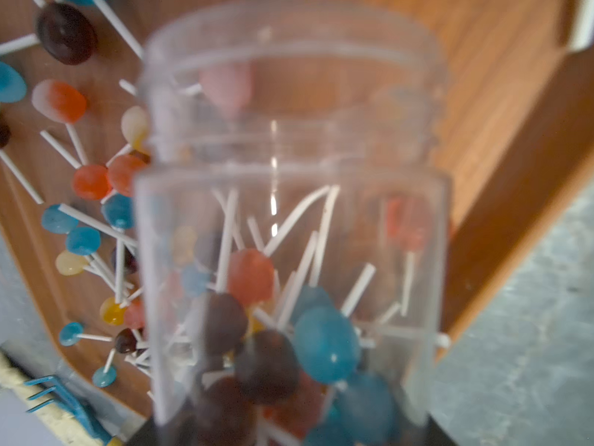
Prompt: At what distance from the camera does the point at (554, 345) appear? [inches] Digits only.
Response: 3.3

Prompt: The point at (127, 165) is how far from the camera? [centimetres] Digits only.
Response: 9.8

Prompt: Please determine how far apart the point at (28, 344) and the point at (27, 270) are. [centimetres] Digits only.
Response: 18.2

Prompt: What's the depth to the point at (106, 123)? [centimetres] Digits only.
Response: 9.8

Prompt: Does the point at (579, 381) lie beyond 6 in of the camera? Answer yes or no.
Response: no

